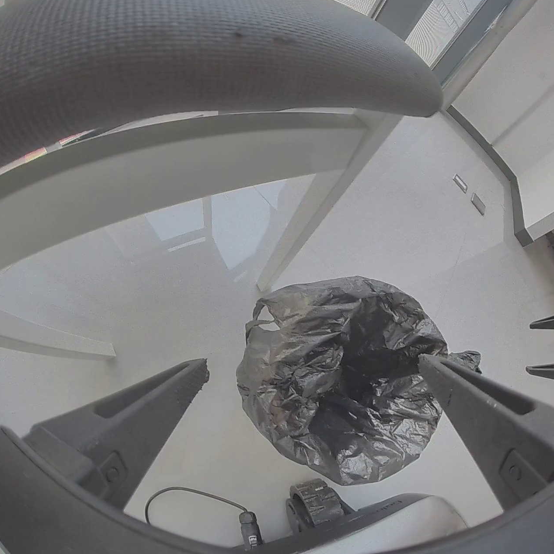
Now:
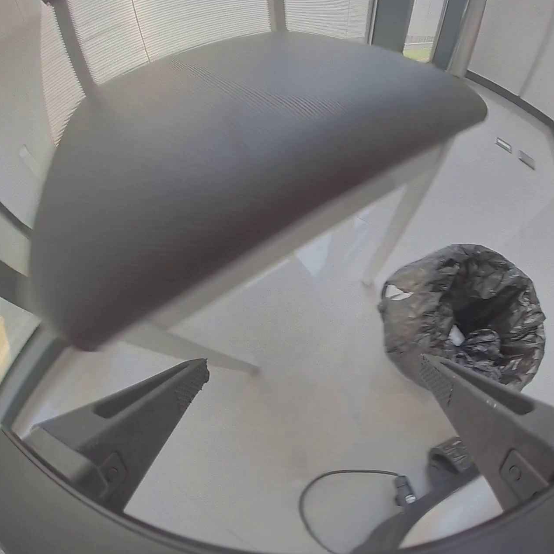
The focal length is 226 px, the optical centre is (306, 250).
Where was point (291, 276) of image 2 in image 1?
[179, 260]
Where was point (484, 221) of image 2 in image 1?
[416, 252]
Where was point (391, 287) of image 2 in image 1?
[265, 309]
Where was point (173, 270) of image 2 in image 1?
moved
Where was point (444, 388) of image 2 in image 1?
on the gripper
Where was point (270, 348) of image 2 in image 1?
[133, 338]
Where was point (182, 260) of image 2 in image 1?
moved
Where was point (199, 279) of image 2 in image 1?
moved
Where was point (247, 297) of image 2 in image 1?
[124, 272]
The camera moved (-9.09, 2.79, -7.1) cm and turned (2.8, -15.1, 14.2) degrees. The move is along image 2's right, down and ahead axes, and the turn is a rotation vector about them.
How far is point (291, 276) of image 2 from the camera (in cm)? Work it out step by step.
Same point in image 1: (179, 260)
Lens distortion: too large to triangulate
Depth by eye ≈ 54.6 cm
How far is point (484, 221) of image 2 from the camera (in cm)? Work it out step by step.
Same point in image 1: (416, 252)
Lens distortion: too large to triangulate
Depth by eye ≈ 66.4 cm
